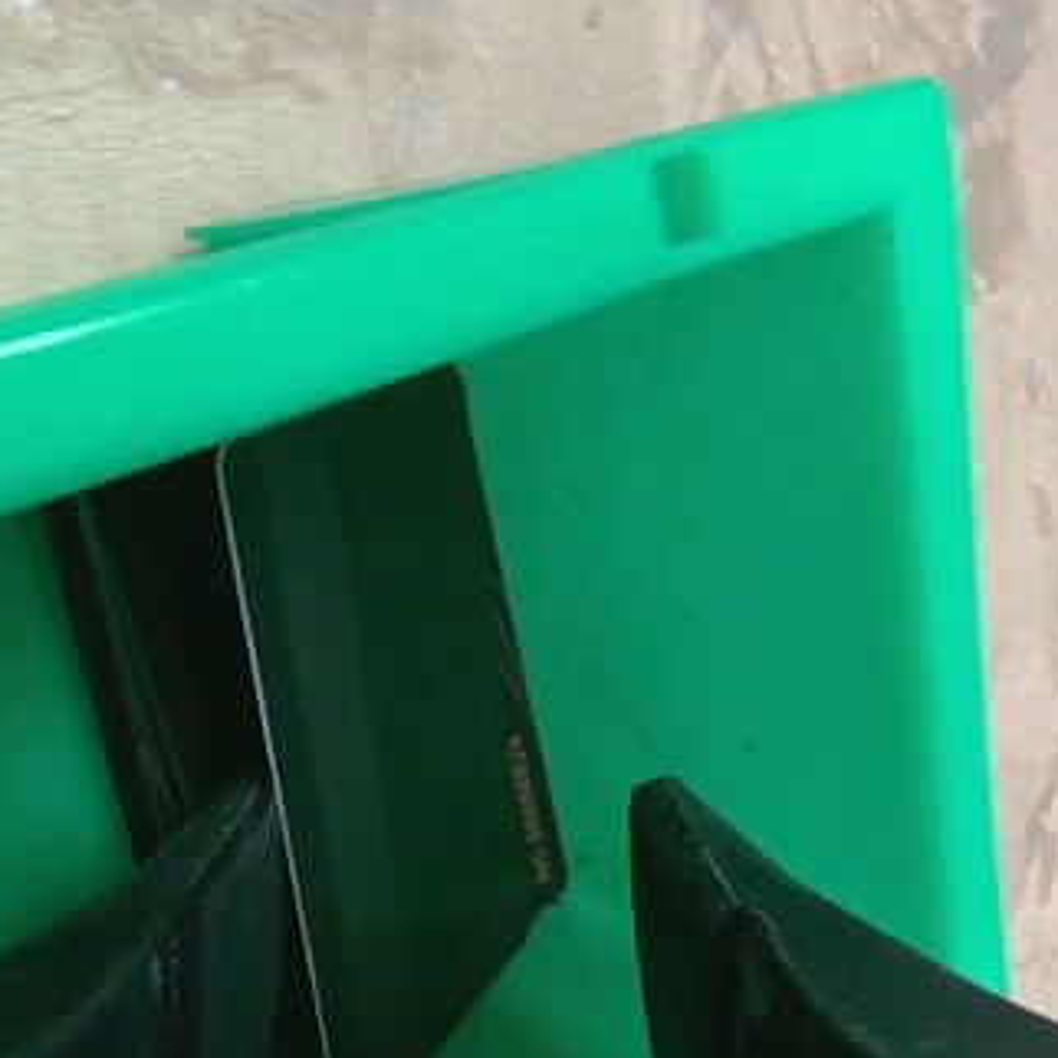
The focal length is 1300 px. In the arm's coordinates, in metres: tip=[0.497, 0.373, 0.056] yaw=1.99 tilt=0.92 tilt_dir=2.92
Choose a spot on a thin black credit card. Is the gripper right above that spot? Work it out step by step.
Thin black credit card: pixel (386, 648)
Spot straight below the gripper: (350, 761)
Offset right in the picture: about 0.007 m
Offset up in the picture: about 0.014 m
Picture right, in the arm's axes = (cos(yaw), sin(yaw)) = (cos(1.99), sin(1.99)) = (-0.407, 0.913)
Picture up, in the arm's axes = (-sin(yaw), cos(yaw)) = (-0.913, -0.407)
Move = offset right * picture right + offset up * picture up = 0.007 * (-0.407, 0.913) + 0.014 * (-0.913, -0.407) = (-0.016, 0.001) m
Goal = tip + move = (0.497, 0.373) + (-0.016, 0.001) = (0.481, 0.374) m
Length of the move = sqrt((-0.016)^2 + 0.001^2) = 0.016 m
Lined up (within 0.02 m)? 0.016 < 0.02, so yes
